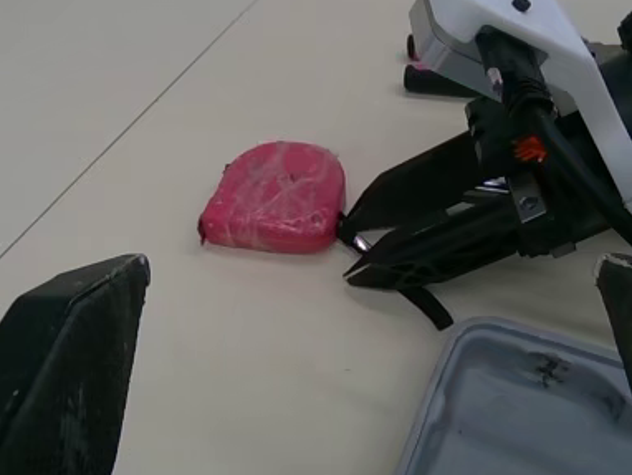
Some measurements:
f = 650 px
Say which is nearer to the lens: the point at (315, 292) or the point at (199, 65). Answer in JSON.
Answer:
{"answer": "point at (315, 292)"}
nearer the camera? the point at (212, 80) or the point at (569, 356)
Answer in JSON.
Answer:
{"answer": "point at (569, 356)"}
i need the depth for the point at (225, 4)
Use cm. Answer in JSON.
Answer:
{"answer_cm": 45.3}
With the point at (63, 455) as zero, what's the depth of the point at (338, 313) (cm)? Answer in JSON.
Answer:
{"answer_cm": 19.2}
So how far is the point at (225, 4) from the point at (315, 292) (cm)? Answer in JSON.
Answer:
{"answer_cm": 26.9}
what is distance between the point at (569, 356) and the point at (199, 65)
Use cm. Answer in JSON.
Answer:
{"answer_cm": 28.3}
